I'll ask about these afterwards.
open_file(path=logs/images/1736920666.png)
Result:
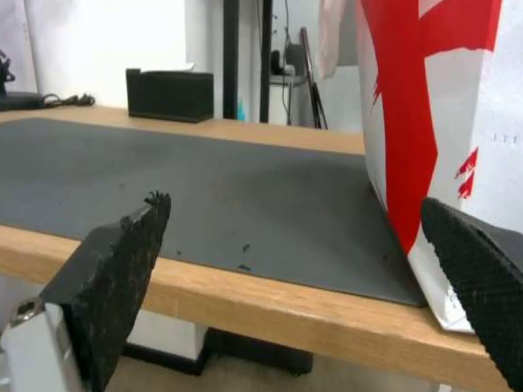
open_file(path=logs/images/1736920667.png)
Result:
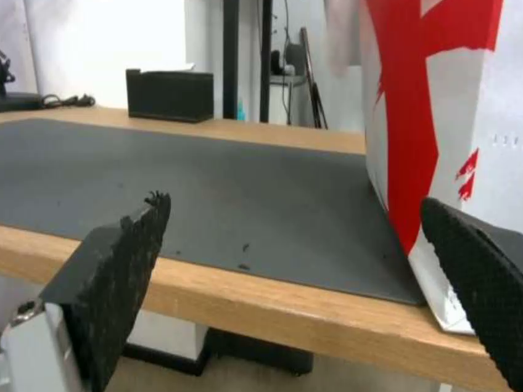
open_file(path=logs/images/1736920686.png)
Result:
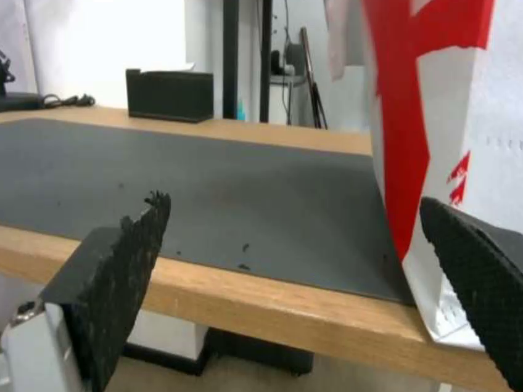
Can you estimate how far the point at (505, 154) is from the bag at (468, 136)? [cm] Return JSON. {"result_cm": 2.7}
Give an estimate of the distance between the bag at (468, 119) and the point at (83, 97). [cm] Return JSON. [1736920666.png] {"result_cm": 105.1}
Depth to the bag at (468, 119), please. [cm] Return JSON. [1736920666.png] {"result_cm": 17.3}
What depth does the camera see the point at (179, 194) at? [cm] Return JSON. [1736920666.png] {"result_cm": 38.9}
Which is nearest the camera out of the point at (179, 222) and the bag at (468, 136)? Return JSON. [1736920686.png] {"result": "bag at (468, 136)"}
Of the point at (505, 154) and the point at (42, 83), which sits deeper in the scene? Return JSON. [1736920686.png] {"result": "point at (42, 83)"}
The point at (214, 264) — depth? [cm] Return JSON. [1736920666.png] {"result_cm": 26.7}
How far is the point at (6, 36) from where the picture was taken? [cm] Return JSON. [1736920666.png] {"result_cm": 97.2}
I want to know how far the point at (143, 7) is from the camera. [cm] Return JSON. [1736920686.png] {"result_cm": 89.4}
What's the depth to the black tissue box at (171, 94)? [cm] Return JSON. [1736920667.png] {"result_cm": 79.3}
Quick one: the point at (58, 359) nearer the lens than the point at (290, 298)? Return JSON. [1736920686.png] {"result": true}
